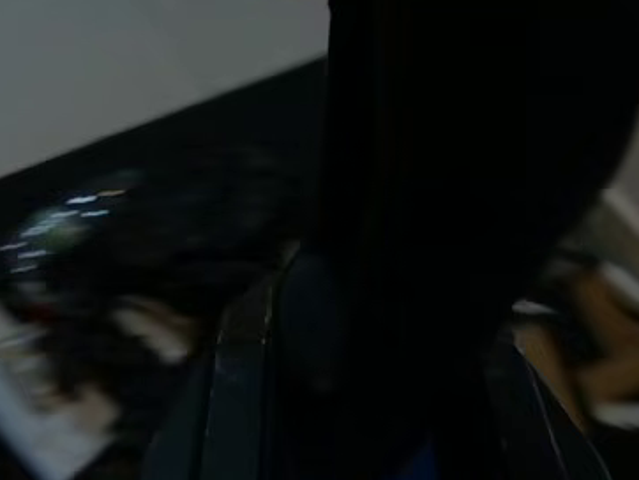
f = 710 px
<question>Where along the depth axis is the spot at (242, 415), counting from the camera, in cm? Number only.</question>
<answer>7.1</answer>
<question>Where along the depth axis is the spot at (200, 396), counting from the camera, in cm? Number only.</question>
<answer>7.4</answer>
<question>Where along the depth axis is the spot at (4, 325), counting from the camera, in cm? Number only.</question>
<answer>71.1</answer>
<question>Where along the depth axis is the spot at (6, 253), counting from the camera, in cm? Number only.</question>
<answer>74.1</answer>
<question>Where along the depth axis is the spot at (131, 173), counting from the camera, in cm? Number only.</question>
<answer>81.6</answer>
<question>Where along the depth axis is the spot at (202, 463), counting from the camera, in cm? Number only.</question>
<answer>6.8</answer>
